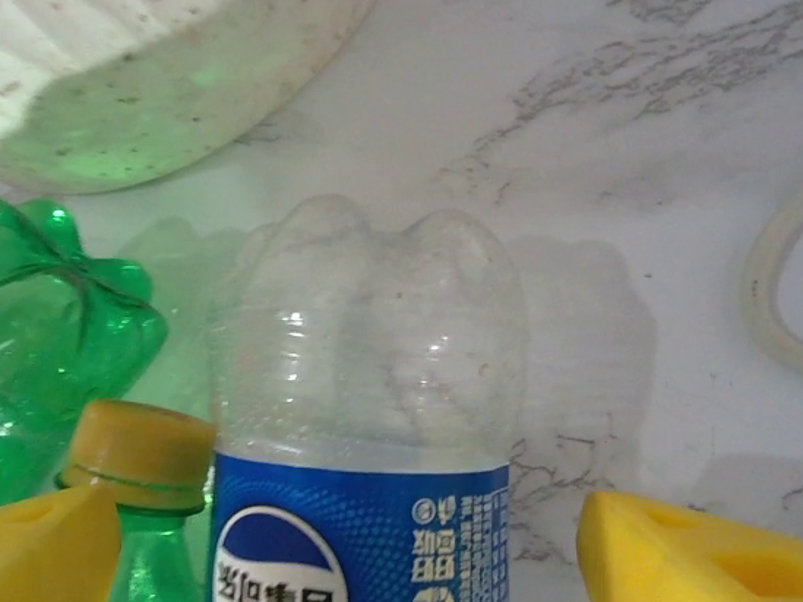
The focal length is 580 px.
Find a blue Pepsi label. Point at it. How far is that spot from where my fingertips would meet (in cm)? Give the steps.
Where the fingertips would meet: pixel (348, 519), depth ~ 9.3 cm
Blue Pepsi label: pixel (367, 541), depth ~ 8.5 cm
Ahead = object depth - fingertip depth = 8.5 - 9.3 = -0.8 cm
Right of the fingertips ~ 0.3 cm
Down from the fingertips ~ 0.0 cm
Total distance = sqrt(ahead**2 + right**2 + down**2) = sqrt((-0.8)**2 + 0.3**2 + 0.0**2) = 0.9 cm
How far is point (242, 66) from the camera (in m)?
0.152
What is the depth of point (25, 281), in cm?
12.4
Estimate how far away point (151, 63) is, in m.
0.137
